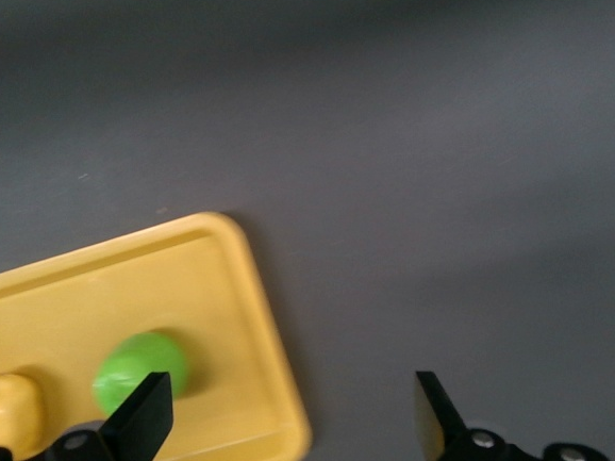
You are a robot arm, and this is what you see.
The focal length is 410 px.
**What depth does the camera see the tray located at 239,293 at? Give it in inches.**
15.7 in

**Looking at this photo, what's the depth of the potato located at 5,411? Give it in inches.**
14.8 in

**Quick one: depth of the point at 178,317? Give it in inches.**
15.9 in

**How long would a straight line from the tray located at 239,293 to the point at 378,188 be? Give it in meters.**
0.166 m

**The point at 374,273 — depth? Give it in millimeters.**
395 mm

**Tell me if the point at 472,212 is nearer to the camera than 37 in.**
yes

